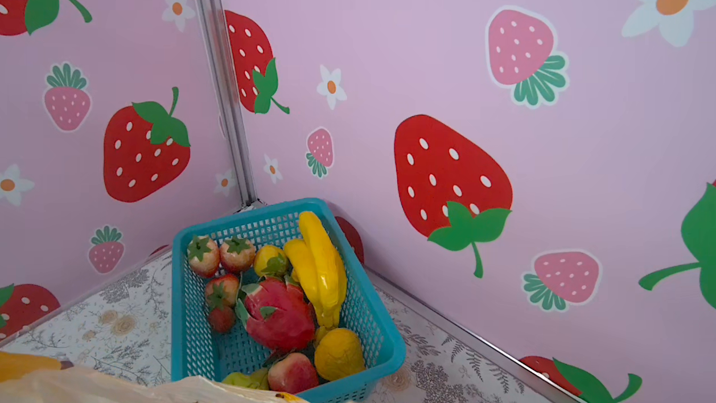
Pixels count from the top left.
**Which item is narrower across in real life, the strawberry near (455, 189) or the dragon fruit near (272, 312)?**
the dragon fruit

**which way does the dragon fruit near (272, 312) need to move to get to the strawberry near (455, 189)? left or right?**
right

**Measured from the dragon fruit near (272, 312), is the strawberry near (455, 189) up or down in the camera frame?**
up

